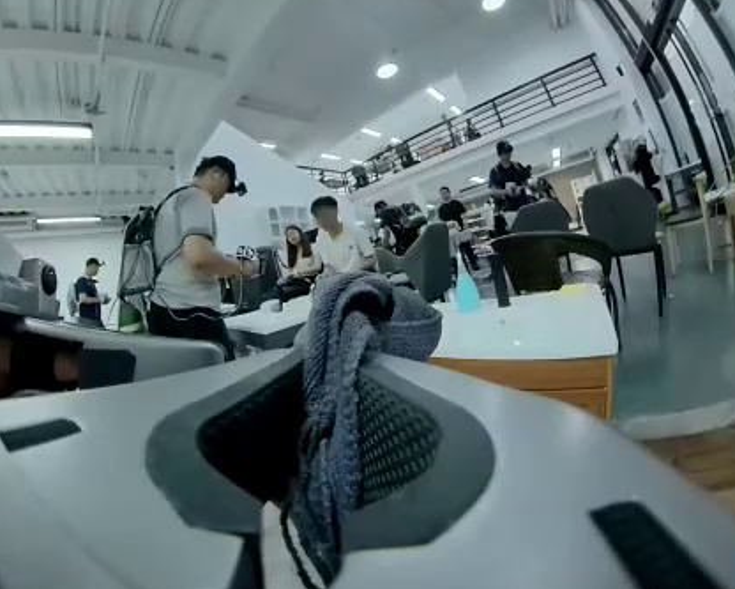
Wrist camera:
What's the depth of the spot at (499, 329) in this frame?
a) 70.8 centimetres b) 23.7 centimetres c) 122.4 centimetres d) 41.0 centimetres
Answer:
a
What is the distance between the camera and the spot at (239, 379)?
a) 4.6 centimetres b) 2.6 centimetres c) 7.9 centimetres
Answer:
c
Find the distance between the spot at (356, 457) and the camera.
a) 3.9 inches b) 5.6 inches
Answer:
a
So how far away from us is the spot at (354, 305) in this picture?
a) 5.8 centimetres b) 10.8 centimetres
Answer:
b
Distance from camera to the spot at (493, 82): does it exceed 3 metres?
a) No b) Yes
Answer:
b
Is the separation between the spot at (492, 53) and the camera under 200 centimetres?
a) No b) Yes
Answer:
a
